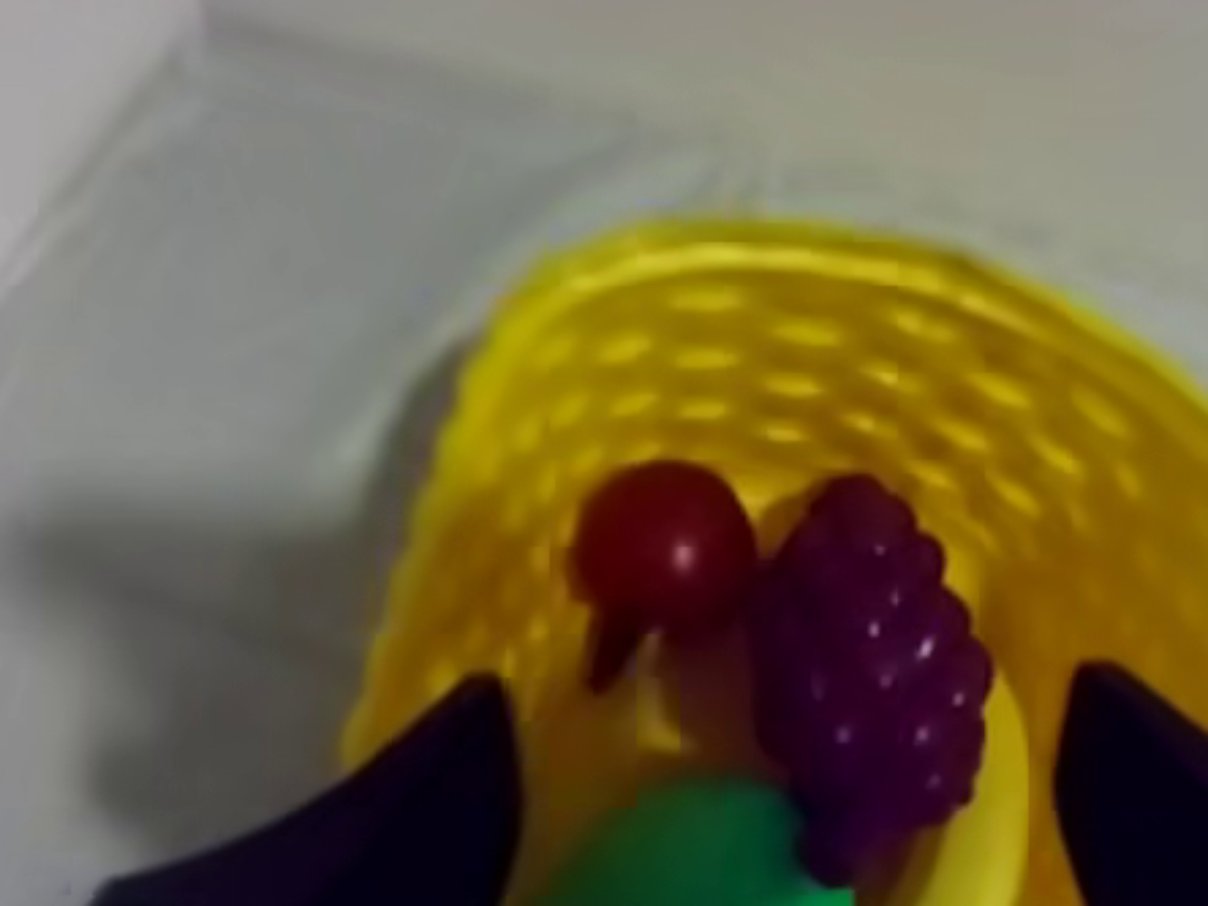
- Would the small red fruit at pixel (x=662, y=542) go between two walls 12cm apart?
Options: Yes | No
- Yes
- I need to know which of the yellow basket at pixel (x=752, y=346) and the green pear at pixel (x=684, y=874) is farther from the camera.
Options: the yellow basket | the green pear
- the yellow basket
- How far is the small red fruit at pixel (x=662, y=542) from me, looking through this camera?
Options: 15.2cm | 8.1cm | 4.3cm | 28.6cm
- 28.6cm
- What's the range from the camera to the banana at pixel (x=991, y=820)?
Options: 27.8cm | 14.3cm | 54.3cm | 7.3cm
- 27.8cm
